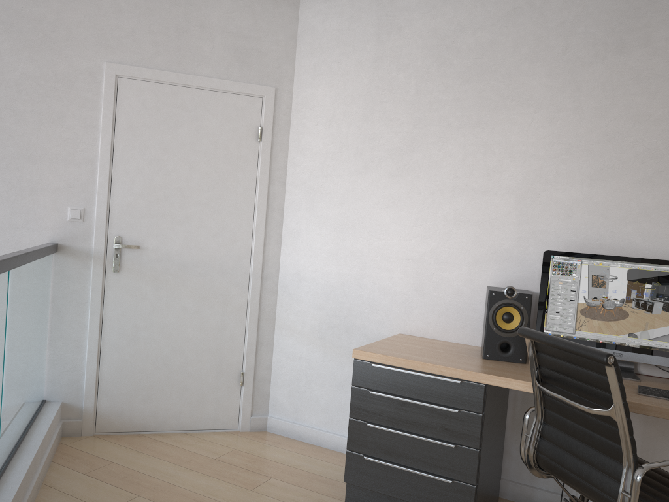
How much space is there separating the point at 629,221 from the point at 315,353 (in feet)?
6.08

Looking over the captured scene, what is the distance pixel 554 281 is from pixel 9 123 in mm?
2938

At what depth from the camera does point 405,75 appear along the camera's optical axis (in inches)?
127

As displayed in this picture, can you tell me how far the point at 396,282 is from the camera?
3252 millimetres

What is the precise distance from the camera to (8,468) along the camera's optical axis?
2.42 metres

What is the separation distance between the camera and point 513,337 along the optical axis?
2.70 m

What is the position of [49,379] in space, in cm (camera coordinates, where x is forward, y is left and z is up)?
(327, 161, -73)

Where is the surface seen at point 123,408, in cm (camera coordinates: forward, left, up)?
(340, 123, -92)

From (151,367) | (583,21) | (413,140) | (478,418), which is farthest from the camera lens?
(151,367)

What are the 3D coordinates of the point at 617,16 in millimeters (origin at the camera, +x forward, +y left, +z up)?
(2734, -1337, 1105)

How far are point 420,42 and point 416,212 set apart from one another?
3.07 feet

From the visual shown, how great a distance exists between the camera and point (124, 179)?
131 inches

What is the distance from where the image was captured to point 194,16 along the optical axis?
3.38 meters

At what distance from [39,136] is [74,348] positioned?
1196 millimetres

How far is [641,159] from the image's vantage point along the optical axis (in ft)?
8.81

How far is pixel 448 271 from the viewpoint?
311 cm

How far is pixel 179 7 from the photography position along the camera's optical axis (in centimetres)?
335

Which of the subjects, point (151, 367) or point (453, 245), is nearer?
point (453, 245)

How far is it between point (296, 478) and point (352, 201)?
155cm

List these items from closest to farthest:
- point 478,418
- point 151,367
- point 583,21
point 478,418, point 583,21, point 151,367

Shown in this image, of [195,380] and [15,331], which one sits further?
[195,380]

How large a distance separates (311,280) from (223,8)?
169cm

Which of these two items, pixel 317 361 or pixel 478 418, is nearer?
pixel 478 418
